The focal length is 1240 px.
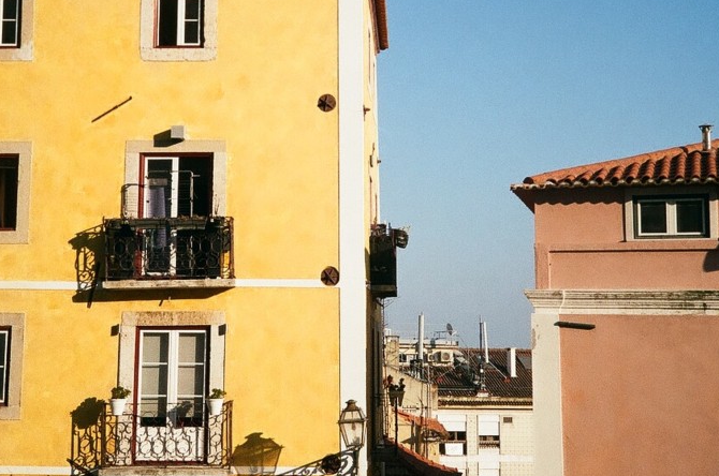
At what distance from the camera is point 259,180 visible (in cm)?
2134

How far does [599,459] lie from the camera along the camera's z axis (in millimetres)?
21206

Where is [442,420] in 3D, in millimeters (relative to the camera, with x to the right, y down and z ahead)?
(4797, 10601, 72675)

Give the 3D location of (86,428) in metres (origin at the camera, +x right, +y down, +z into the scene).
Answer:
(-4.57, 3.18, 20.63)

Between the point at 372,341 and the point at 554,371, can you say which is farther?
the point at 372,341

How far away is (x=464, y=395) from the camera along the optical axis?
73821mm

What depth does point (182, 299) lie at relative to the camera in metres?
21.0

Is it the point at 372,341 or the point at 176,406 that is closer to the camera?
the point at 176,406

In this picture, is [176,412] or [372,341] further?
[372,341]

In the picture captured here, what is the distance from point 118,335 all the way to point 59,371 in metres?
1.17

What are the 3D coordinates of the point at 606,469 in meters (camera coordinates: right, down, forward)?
(4.13, 3.87, 21.17)

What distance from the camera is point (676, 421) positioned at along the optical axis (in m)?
21.1

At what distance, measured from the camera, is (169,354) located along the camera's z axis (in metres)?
20.9

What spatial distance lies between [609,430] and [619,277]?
2624mm

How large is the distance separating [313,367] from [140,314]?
3.07 meters

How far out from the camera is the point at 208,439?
66.9 ft

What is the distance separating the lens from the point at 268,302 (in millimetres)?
21052

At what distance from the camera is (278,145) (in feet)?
70.3

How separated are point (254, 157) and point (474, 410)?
5431cm

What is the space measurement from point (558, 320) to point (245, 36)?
24.1 feet

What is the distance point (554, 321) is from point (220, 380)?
5.81 meters
